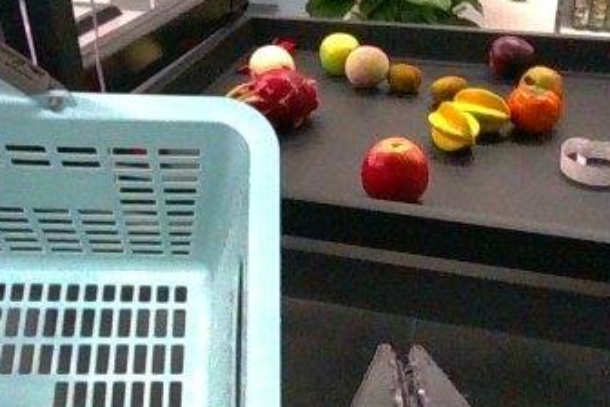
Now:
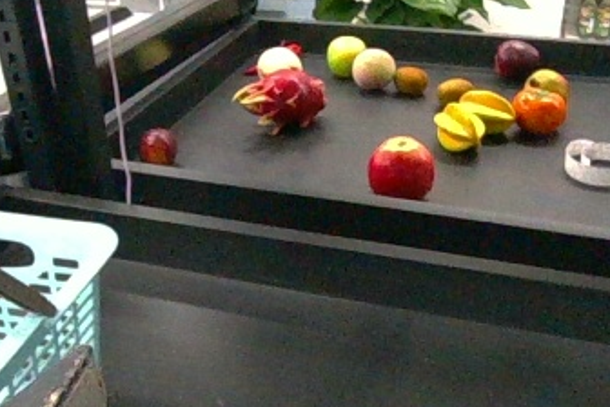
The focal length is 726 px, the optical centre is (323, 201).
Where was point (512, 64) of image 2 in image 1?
[507, 60]
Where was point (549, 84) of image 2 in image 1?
[544, 81]
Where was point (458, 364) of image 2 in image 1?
[453, 371]
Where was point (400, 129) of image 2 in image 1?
[393, 129]
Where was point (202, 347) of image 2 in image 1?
hidden
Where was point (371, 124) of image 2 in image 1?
[364, 124]
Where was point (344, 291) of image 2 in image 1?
[337, 297]
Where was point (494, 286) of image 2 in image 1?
[489, 291]
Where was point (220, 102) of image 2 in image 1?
hidden
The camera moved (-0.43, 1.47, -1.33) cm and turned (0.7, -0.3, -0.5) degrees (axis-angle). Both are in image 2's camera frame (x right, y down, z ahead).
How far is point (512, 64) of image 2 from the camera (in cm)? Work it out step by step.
Match in image 1: (507, 60)
Lens distortion: small
Corrected for the turn = (507, 60) rotated by (-0.7, 0.3, 0.5) degrees = (512, 71)
Shift in y = 71 - 64 = 7 px, too small to triangulate
Depth by eye: about 138.1 cm
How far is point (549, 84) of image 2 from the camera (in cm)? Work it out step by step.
Match in image 1: (544, 81)
Lens distortion: small
Corrected for the turn = (544, 81) rotated by (-0.7, 0.3, 0.5) degrees = (549, 92)
Shift in y = 92 - 84 = 8 px, too small to triangulate
Depth by eye: about 123.6 cm
